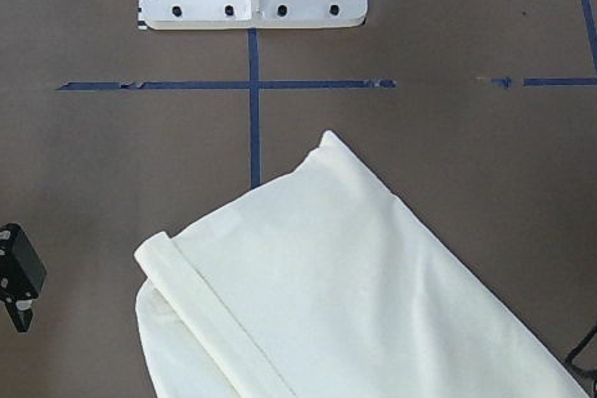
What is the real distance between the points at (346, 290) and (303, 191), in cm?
11.7
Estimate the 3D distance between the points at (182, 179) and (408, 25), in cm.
33.5
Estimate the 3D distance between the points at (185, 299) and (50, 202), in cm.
18.7
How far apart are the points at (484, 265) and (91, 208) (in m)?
0.41
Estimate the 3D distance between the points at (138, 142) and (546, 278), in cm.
45.7
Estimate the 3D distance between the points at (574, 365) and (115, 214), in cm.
48.8
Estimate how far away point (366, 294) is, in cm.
88.2
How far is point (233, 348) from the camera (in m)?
0.86
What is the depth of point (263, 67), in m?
1.01
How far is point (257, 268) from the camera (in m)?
0.89
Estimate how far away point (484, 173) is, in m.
0.96
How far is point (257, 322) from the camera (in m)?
0.86
